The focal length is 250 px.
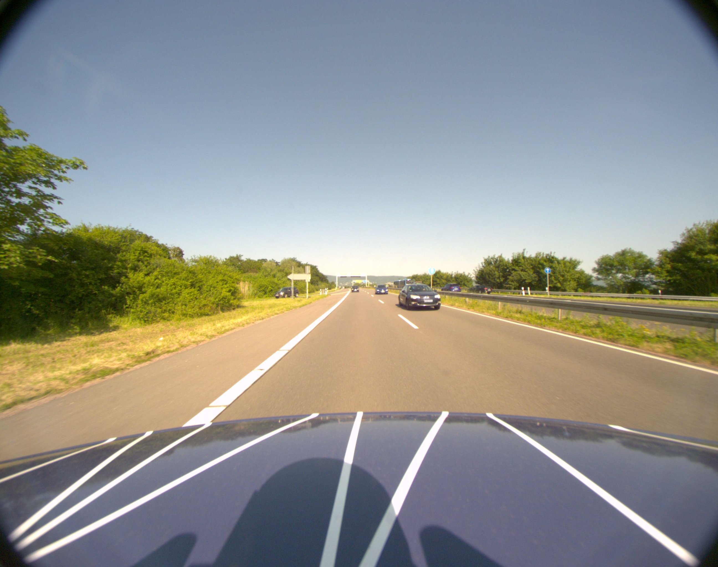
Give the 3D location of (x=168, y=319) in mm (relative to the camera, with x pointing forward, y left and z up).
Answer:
(12700, 9698, -1653)

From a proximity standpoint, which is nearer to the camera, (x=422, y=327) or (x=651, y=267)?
(x=422, y=327)

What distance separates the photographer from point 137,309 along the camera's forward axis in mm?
12695

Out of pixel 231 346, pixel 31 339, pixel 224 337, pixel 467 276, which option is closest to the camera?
pixel 231 346

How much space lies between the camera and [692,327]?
523 centimetres

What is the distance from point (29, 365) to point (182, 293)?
845 centimetres

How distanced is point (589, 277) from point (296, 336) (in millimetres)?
48126

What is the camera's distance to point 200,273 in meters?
17.2

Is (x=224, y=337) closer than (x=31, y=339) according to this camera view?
Yes

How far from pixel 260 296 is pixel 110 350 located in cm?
3603

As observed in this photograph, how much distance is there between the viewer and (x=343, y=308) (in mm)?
18120

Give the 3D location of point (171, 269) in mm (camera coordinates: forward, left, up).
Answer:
(14578, 10949, 948)

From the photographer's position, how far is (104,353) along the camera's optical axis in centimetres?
722

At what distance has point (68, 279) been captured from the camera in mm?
11580

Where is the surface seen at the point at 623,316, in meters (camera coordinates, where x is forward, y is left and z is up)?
(6.63, -6.92, -0.78)

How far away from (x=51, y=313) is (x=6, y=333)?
4.63 ft

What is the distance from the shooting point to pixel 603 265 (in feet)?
110

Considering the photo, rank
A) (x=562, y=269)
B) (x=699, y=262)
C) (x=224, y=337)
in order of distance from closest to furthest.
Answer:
1. (x=224, y=337)
2. (x=699, y=262)
3. (x=562, y=269)

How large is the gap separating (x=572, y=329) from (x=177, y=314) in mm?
17207

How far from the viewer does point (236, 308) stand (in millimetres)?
18203

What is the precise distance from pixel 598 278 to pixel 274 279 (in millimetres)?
49229

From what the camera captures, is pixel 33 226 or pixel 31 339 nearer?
pixel 33 226

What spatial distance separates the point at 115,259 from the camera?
14096mm
